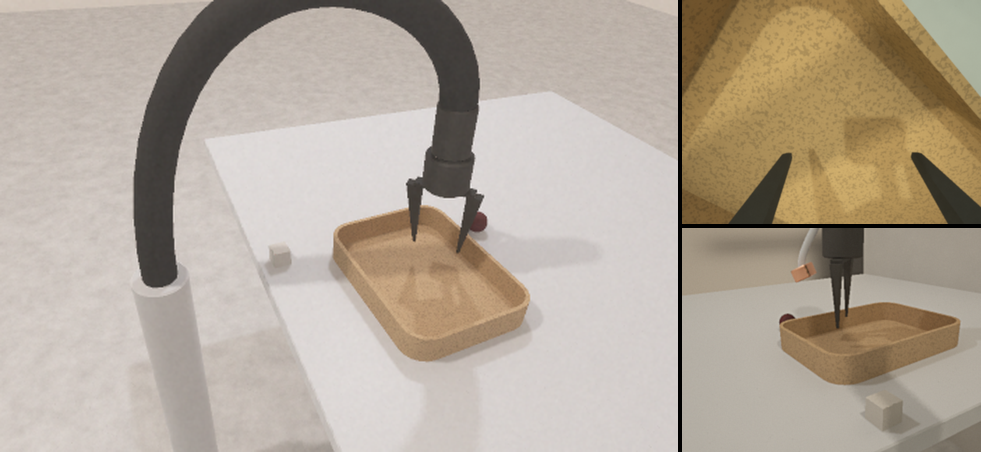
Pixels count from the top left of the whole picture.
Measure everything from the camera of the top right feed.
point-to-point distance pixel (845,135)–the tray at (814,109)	3.3 cm.
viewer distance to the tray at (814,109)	13.1 cm.
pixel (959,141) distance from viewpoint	14.2 cm.
